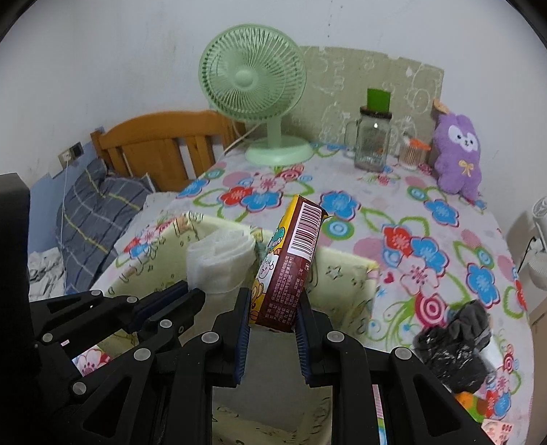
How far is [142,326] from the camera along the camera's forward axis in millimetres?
103

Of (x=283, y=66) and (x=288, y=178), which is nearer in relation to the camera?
(x=283, y=66)

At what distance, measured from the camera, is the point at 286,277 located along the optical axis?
4.01 inches

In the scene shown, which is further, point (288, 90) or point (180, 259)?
point (288, 90)

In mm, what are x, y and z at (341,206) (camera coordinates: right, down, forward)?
(117, -29, 370)

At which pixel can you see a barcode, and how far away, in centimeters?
(305, 231), 11.3 centimeters

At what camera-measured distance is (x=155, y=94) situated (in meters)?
0.655

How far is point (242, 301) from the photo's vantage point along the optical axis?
0.102 metres

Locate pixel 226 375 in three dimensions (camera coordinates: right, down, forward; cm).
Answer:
(-1.6, 5.1, 6.1)

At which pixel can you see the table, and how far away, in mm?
(418, 222), 326 mm

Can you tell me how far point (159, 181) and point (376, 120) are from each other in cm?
88.8

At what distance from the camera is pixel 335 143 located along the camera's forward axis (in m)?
0.591

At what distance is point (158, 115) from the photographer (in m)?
0.680

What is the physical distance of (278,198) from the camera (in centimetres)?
39.8

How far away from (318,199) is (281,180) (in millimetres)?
97

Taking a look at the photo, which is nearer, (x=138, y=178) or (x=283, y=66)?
(x=283, y=66)

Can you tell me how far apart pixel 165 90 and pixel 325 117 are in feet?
1.850

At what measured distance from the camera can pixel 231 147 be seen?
651 mm

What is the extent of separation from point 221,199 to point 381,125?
0.360 meters
